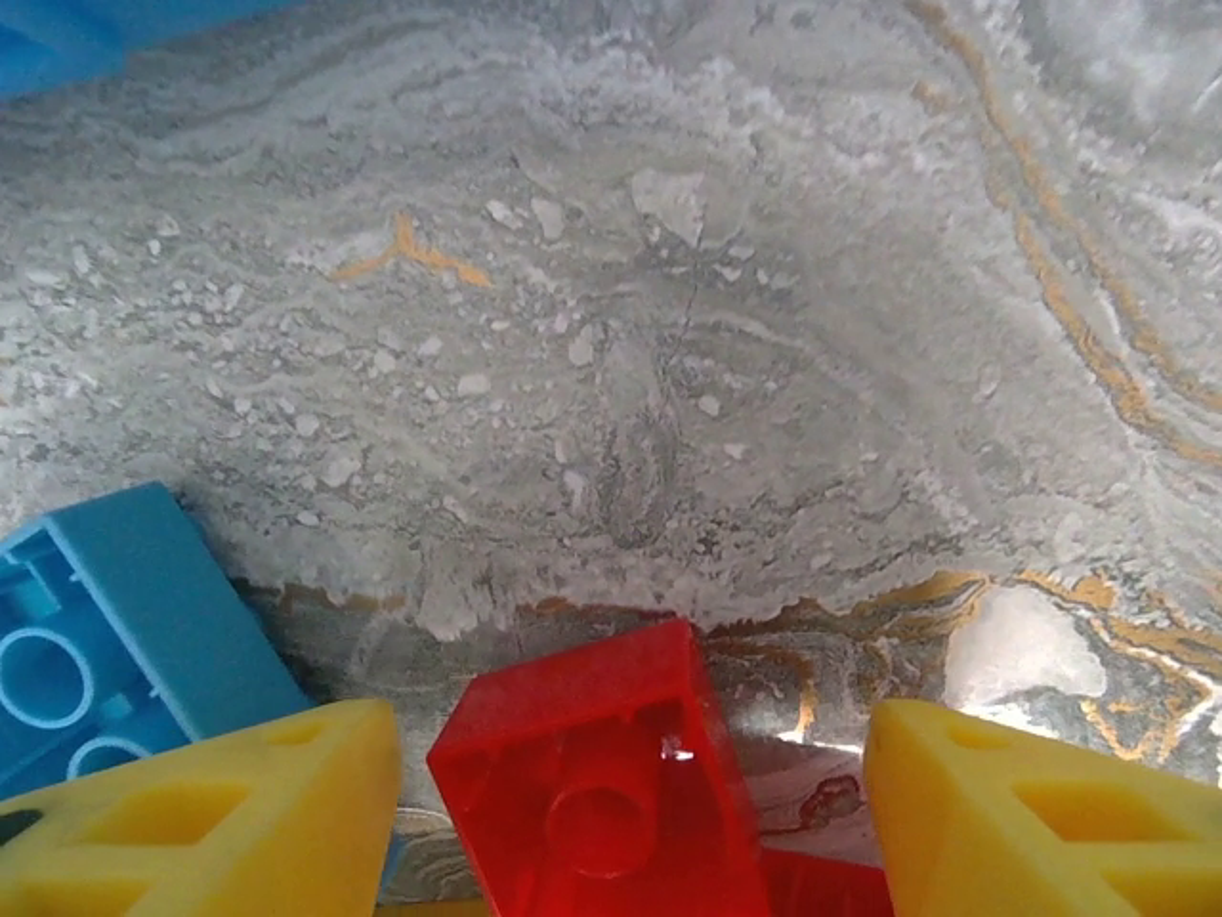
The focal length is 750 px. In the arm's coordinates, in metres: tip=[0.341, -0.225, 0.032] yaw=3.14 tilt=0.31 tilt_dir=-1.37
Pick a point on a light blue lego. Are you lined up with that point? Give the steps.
Light blue lego: at (96, 619)
Spot straight below the gripper: (630, 741)
Offset right in the image: about -0.064 m
Offset up in the image: about 0.017 m
Image right, in the arm's axes = (cos(yaw), sin(yaw)) = (cos(3.14), sin(3.14)) = (-1.000, 0.002)
Image up, in the arm's axes = (-sin(yaw), cos(yaw)) = (-0.002, -1.000)
Move = offset right * image right + offset up * image up = -0.064 * (-1.000, 0.002) + 0.017 * (-0.002, -1.000) = (0.064, -0.017) m
Goal = tip + move = (0.341, -0.225) + (0.064, -0.017) = (0.405, -0.242) m
Distance to move = sqrt(0.064^2 + (-0.017)^2) = 0.066 m
Lined up (within 0.02 m)? 0.066 >= 0.02, so no
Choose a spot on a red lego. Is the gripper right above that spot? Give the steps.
Red lego: at (594, 767)
Spot straight below the gripper: (630, 741)
Offset right in the image: about -0.004 m
Offset up in the image: about 0.000 m
Image right, in the arm's axes = (cos(yaw), sin(yaw)) = (cos(3.14), sin(3.14)) = (-1.000, 0.002)
Image up, in the arm's axes = (-sin(yaw), cos(yaw)) = (-0.002, -1.000)
Move = offset right * image right + offset up * image up = -0.004 * (-1.000, 0.002) + 0.000 * (-0.002, -1.000) = (0.004, 0.000) m
Goal = tip + move = (0.341, -0.225) + (0.004, 0.000) = (0.345, -0.225) m
Distance to move = sqrt(0.004^2 + 0.000^2) = 0.004 m
Lined up (within 0.02 m)? 0.004 < 0.02, so yes
